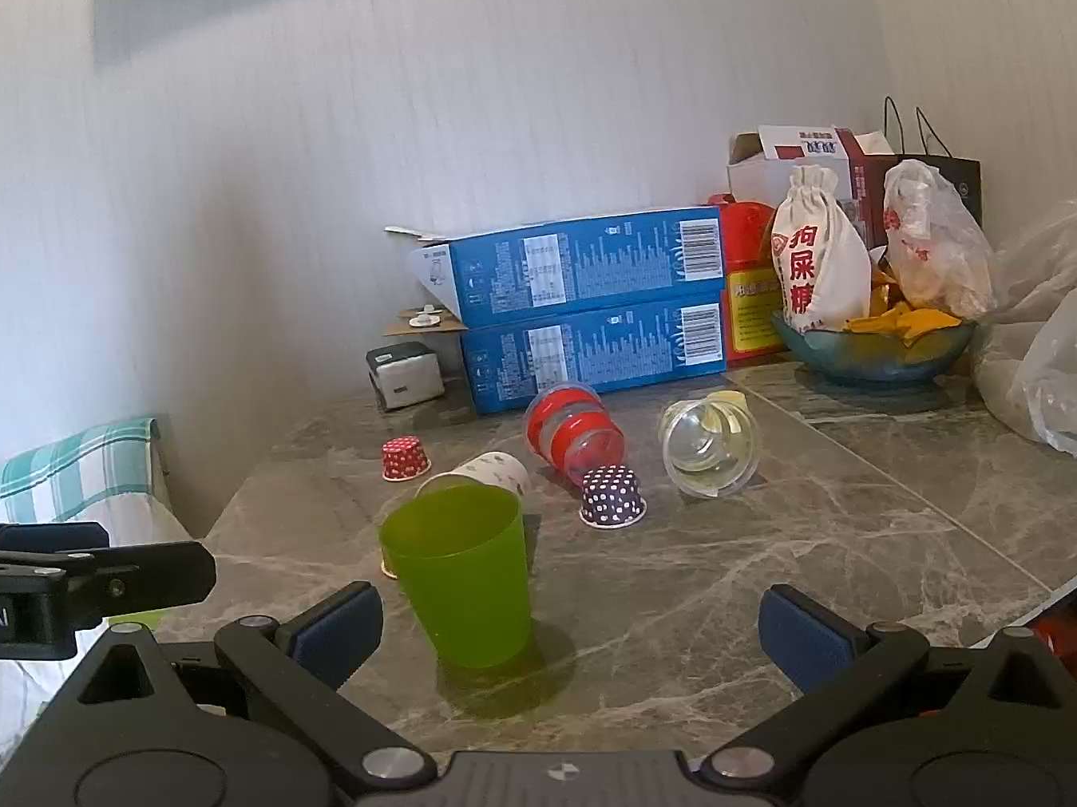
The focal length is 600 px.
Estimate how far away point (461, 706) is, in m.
0.282
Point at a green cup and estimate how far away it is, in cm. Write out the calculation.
Location: (439, 525)
Edges: (445, 489), (469, 668)
Size in the image = sqrt((469 - 445)**2 + (668 - 489)**2) = 181 px
Actual size ~ 9.9 cm
Depth = focal length * actual size / size in the image = 600 * 9.9 / 181 = 32.8 cm
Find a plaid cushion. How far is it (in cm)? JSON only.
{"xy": [101, 471], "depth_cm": 75.0}
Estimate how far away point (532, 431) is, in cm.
50.4
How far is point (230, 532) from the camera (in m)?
0.505
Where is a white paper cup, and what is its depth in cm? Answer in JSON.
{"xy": [496, 467], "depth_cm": 41.5}
